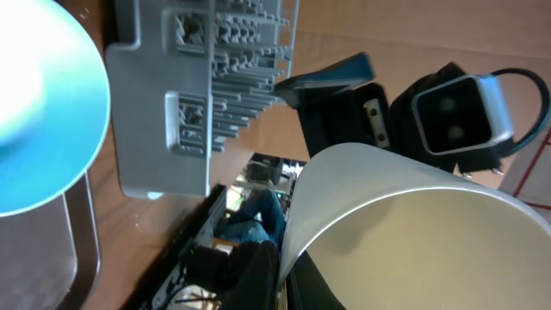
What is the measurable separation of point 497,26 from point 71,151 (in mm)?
961

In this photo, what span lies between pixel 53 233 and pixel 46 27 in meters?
0.166

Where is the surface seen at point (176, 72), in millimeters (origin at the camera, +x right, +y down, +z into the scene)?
(-91, -75, 253)

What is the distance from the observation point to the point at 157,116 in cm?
27.1

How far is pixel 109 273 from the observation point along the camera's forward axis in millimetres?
318

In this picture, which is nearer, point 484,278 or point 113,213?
point 484,278

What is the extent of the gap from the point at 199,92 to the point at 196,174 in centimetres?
8.5

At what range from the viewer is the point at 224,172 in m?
0.667

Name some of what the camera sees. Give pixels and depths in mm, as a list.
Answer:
- cup (413, 232): 135 mm

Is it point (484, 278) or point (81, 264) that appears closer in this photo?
point (484, 278)

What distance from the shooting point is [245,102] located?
1.967ft

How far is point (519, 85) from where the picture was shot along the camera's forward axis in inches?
29.70

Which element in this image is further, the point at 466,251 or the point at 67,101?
the point at 67,101

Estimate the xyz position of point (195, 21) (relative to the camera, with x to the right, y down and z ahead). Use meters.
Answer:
(-0.071, -0.117, 0.241)

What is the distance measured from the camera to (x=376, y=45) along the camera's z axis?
2.588 feet

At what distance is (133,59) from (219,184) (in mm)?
429

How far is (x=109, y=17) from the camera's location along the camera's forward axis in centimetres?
25.0

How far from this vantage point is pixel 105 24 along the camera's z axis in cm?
24.7
